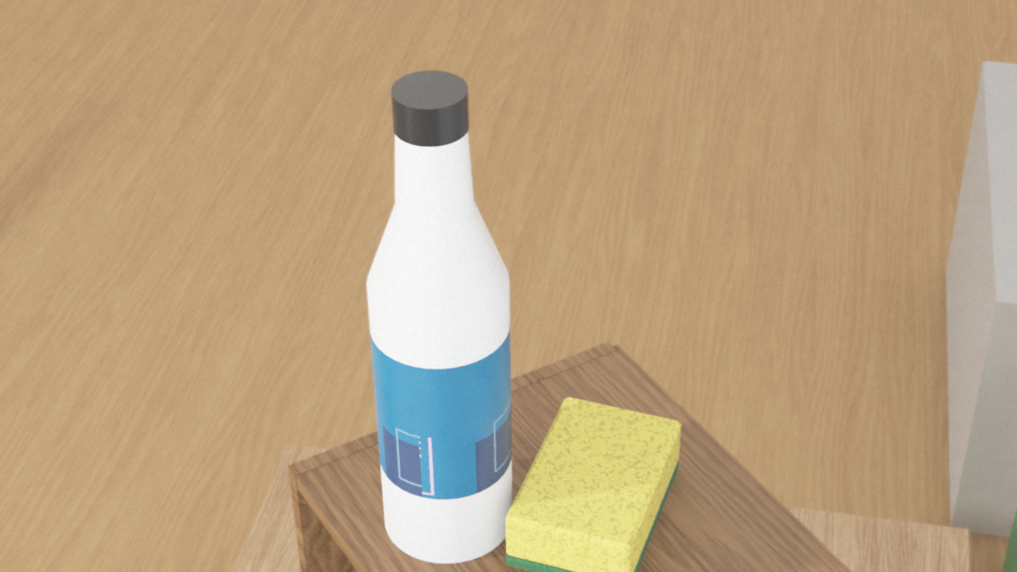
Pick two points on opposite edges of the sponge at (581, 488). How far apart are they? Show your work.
Actual size ≈ 6.2 cm
Endpoints: (530, 468), (657, 518)
Size in pixels = √((657 - 530)² + (518 - 468)²) = 136 px
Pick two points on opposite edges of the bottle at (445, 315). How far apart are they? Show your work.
Actual size ≈ 5.8 cm
Endpoints: (370, 318), (509, 314)
Size in pixels = √((509 - 370)² + (318 - 314)²) = 139 px
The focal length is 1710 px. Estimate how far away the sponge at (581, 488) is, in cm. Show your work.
Depth = focal length × actual size / size in pixels = 1710 × 6.2 / 136 = 78.0 cm
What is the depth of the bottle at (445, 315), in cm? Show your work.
Depth = focal length × actual size / size in pixels = 1710 × 5.8 / 139 = 71.4 cm
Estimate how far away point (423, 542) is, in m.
0.774
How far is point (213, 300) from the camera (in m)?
3.241
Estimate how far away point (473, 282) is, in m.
0.697
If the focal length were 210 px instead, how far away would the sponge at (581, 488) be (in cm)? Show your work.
Depth = focal length × actual size / size in pixels = 210 × 6.2 / 136 = 9.6 cm
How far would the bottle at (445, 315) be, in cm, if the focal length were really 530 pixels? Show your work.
Depth = focal length × actual size / size in pixels = 530 × 5.8 / 139 = 22.1 cm
